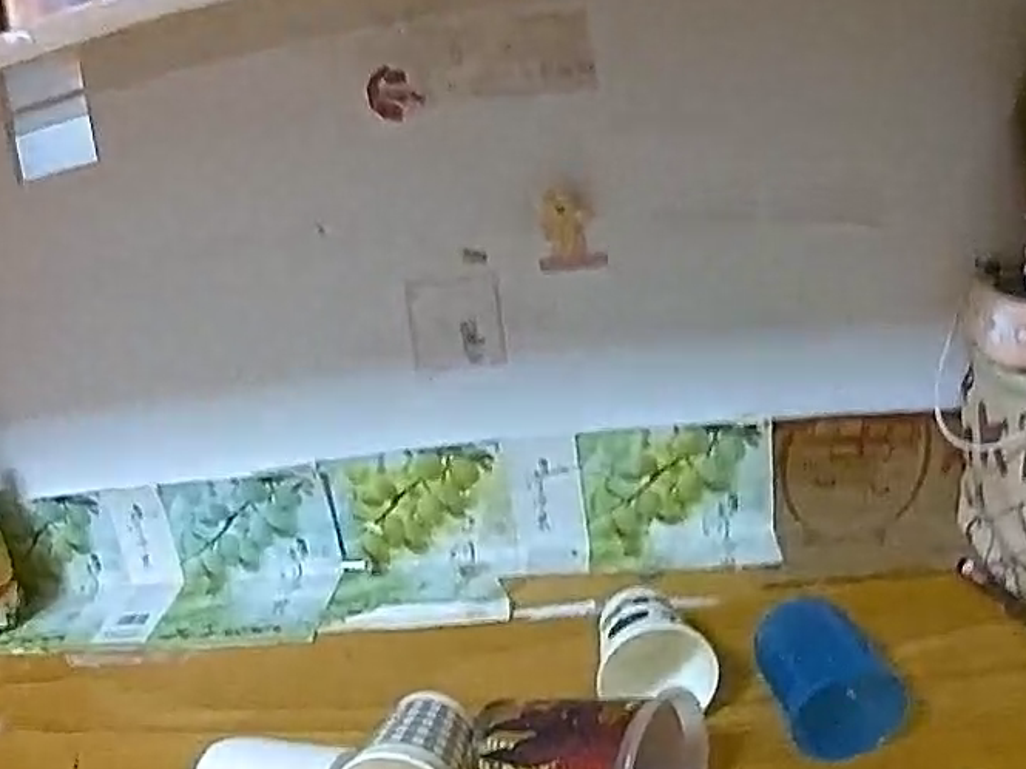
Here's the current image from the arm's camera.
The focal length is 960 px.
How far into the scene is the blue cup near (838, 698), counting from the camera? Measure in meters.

About 0.526 m.

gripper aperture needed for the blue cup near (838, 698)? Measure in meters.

About 0.066 m.

